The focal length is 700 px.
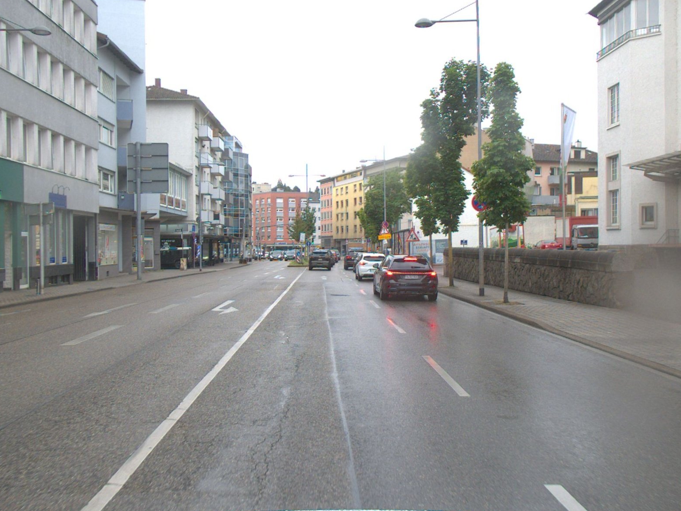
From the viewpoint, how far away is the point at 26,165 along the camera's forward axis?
30.2 m

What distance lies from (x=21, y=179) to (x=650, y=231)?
3048 cm

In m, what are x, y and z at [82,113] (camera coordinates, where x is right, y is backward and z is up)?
(-13.66, -36.87, 7.15)

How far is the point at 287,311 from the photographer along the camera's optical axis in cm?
1849

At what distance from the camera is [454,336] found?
1343cm

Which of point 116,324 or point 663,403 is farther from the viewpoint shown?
point 116,324

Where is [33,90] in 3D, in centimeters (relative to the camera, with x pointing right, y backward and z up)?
(-1340, -3035, 685)

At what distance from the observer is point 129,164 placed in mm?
42485

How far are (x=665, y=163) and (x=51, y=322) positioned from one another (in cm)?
2795

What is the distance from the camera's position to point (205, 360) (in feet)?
33.2

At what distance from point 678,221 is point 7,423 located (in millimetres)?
36326

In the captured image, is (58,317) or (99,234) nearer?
(58,317)

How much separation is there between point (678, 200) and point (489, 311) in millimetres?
21783

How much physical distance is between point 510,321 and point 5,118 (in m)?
21.7

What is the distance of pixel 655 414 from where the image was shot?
697 cm

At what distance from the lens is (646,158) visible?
36.8 m

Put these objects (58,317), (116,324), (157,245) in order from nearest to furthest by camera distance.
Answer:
1. (116,324)
2. (58,317)
3. (157,245)

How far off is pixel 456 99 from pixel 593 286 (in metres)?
11.8

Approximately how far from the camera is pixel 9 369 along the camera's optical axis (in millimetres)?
9449

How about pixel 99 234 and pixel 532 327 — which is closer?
pixel 532 327

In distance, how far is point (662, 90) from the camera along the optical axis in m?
36.3

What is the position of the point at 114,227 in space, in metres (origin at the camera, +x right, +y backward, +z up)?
(-13.92, -43.00, 1.67)

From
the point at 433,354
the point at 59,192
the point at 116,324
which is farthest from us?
the point at 59,192
